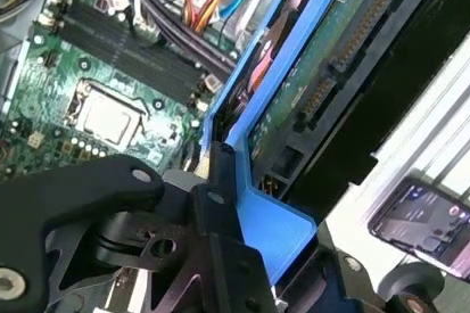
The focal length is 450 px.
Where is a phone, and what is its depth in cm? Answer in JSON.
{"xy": [421, 221], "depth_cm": 49.3}
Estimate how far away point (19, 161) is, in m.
0.457
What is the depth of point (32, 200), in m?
0.085
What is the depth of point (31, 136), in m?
0.435
